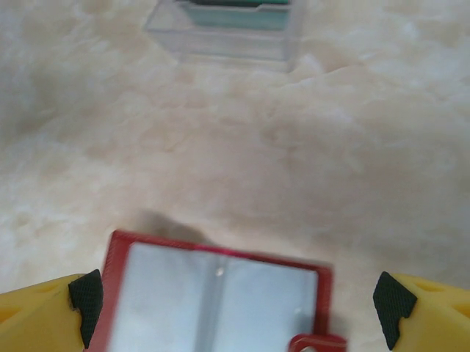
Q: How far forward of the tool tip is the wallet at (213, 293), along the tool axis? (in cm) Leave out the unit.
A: 7.9
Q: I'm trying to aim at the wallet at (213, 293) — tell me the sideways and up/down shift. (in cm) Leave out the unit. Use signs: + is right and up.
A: -1.6, -8.9
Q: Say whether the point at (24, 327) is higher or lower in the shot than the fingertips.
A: lower
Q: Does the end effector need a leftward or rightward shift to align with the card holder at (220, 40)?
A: left
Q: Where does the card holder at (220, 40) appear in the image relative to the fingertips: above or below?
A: above
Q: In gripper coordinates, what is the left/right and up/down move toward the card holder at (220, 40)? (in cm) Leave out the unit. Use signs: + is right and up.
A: -1.3, 7.2
